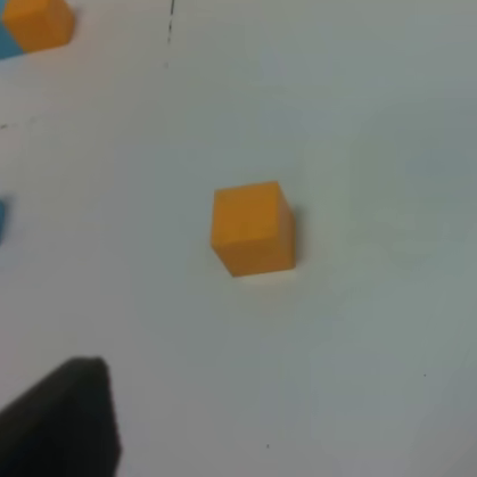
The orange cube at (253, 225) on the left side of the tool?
Yes
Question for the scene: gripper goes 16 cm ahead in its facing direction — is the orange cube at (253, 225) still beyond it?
Yes
